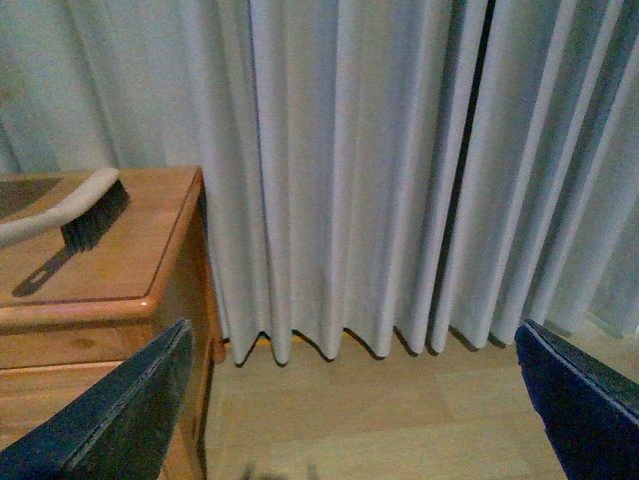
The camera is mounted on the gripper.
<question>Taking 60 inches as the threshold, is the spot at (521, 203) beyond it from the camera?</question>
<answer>No</answer>
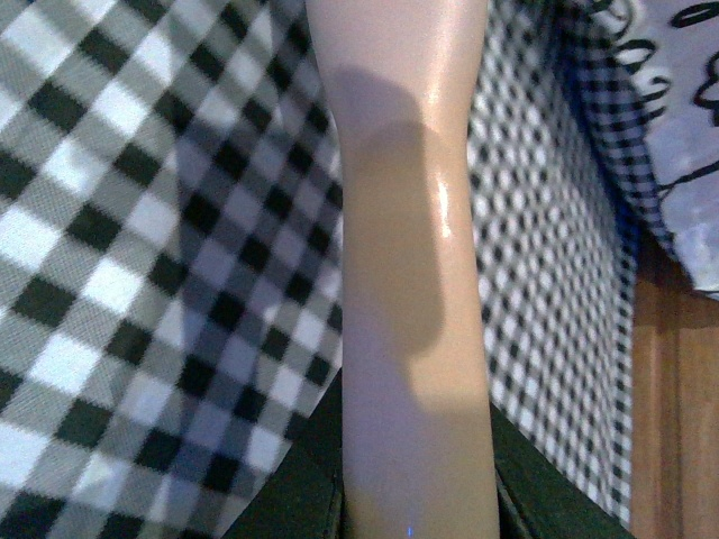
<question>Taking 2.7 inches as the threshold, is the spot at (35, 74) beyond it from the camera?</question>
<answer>Yes</answer>
